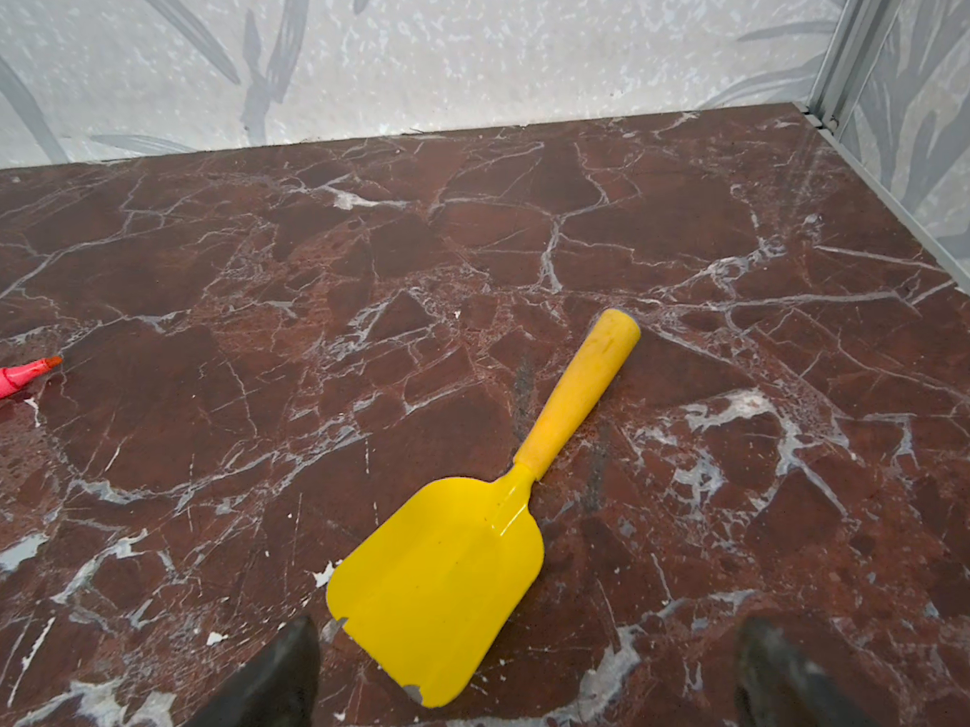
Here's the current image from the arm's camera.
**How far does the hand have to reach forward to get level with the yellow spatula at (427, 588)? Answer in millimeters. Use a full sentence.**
Along the gripper's pointing direction, the yellow spatula at (427, 588) lies ahead of the fingertips by 84 millimeters.

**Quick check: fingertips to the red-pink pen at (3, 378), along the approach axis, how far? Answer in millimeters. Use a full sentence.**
To be level with the red-pink pen at (3, 378), the gripper must still advance 198 millimeters.

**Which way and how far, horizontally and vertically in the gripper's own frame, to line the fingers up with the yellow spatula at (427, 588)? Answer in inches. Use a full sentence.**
Aligning the claw with the yellow spatula at (427, 588) in gripper coordinates takes 1.5 inches to the left and 3.5 inches down.

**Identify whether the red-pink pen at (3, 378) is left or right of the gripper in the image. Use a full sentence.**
For alignment with the red-pink pen at (3, 378), the direction of travel is left.

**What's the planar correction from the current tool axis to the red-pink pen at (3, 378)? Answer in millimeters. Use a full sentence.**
The alignment correction needed for the red-pink pen at (3, 378) in gripper coordinates is 309 millimeters to the left and 51 millimeters down.

